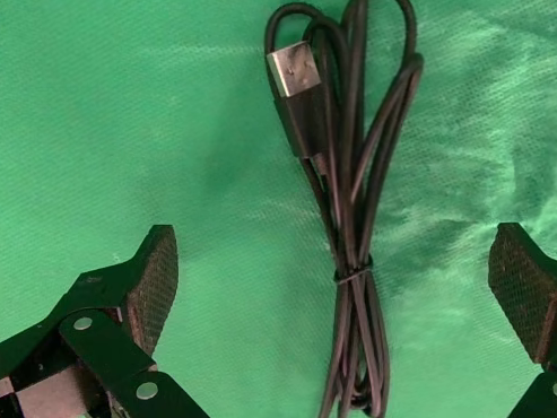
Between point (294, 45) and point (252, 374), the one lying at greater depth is point (252, 374).
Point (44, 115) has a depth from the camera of 0.171 metres.
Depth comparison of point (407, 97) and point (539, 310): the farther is point (407, 97).
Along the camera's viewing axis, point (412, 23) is 0.153 metres out.
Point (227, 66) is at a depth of 0.163 metres.
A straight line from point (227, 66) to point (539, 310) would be 0.117 metres long.
